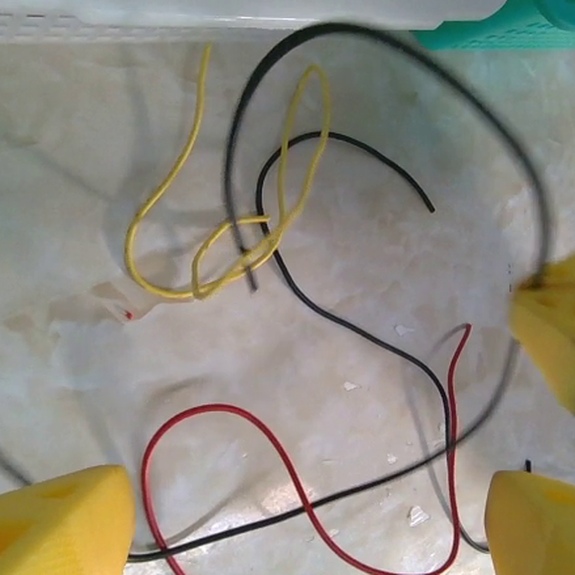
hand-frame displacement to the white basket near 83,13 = 5.9 centimeters to the left, 8.2 centimeters up, 8.3 centimeters forward.
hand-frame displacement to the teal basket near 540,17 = 11.4 centimeters to the right, 9.0 centimeters up, 22.2 centimeters forward.
